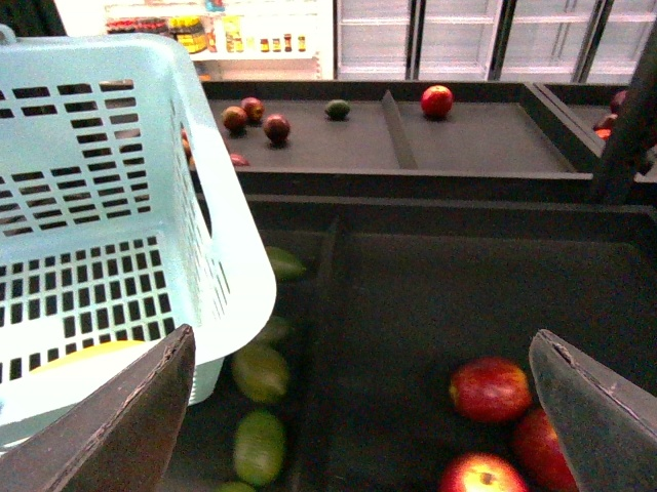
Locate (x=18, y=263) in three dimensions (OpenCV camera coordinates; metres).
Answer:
(-0.308, 0.013, 0.402)

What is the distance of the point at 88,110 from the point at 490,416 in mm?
511

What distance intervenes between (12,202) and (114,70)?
16.1 centimetres

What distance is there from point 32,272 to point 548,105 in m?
1.295

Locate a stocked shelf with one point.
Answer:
(206, 31)

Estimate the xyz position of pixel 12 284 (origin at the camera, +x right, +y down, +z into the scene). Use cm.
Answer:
(-30.3, 3.3, 38.7)

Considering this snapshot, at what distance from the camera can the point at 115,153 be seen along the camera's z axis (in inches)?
14.75

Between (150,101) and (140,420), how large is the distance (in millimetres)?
342

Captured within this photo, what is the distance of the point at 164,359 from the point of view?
0.275 feet

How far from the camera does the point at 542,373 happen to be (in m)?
0.095

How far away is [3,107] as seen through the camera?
0.315 meters

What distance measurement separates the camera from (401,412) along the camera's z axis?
500mm

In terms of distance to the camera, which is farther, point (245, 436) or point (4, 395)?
point (245, 436)

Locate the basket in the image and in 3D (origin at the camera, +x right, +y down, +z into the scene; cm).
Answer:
(230,247), at (-5.1, -0.2, 21.1)

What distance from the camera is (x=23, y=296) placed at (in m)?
0.382

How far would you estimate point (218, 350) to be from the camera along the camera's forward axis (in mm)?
173

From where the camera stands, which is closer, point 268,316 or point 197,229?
point 268,316

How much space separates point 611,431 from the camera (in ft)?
0.245

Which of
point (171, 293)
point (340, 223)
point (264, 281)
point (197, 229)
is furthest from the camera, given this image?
point (340, 223)
